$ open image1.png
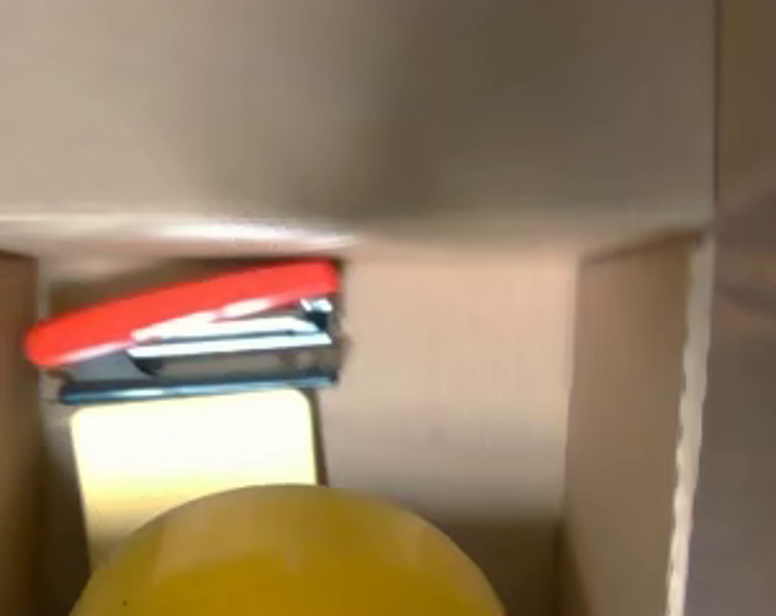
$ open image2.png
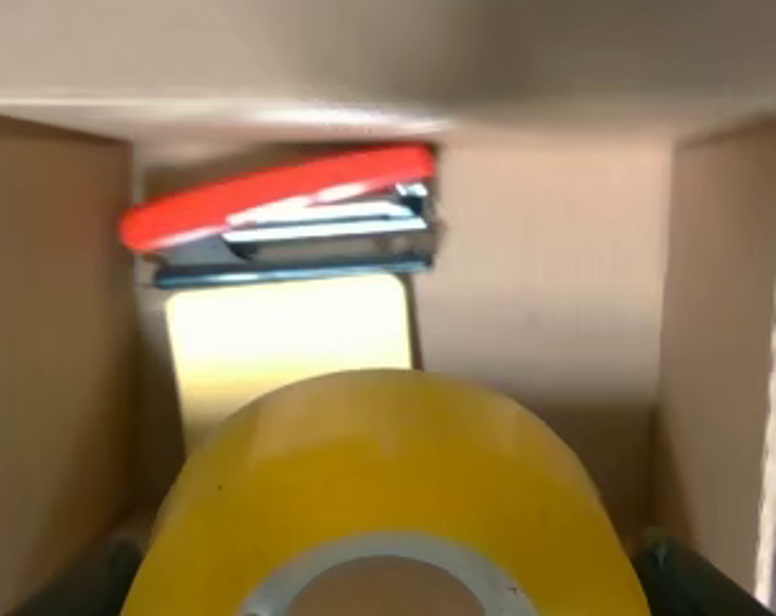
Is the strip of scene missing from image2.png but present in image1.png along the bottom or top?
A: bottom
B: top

B

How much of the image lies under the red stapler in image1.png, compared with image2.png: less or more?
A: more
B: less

B

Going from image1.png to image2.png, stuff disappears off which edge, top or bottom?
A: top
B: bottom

A

